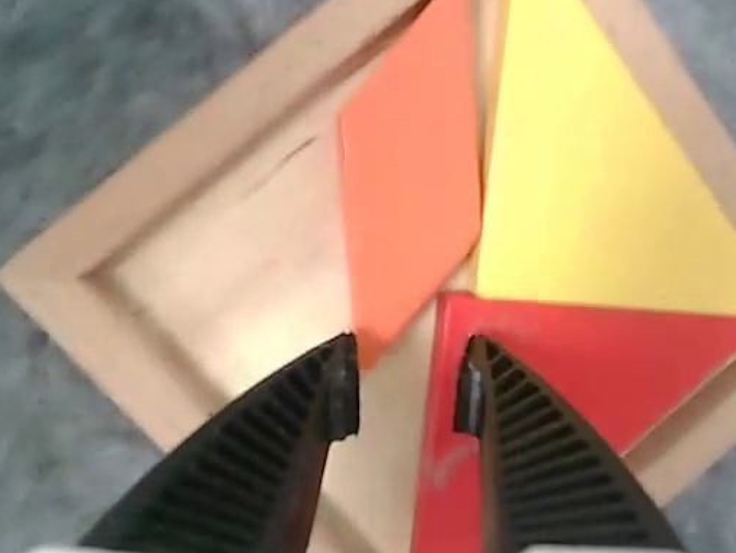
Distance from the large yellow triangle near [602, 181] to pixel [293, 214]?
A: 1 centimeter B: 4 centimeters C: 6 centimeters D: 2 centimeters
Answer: C: 6 centimeters
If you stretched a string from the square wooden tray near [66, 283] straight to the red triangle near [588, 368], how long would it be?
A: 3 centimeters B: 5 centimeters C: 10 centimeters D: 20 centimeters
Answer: C: 10 centimeters
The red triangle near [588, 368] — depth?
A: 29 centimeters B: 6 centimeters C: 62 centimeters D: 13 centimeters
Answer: D: 13 centimeters
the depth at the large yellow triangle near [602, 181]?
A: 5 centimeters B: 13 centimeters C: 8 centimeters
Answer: B: 13 centimeters
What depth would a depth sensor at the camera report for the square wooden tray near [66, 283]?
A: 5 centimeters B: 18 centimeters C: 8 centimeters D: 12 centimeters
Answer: D: 12 centimeters
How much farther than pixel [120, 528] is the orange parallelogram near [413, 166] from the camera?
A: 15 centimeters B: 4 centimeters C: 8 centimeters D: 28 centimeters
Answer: B: 4 centimeters
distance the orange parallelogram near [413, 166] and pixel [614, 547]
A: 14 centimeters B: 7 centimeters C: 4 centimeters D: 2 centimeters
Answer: B: 7 centimeters
